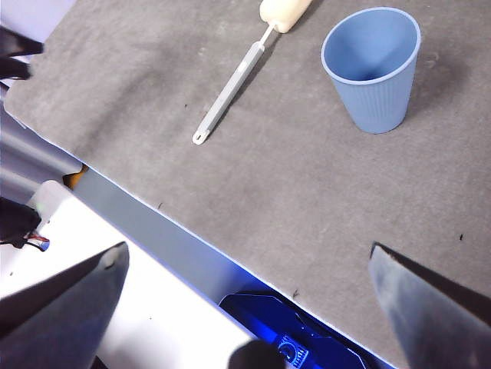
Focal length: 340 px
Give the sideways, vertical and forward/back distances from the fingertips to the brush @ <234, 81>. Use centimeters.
left by 2.4, up by 3.0, forward by 39.7
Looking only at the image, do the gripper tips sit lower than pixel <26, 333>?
no
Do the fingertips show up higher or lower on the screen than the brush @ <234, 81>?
lower
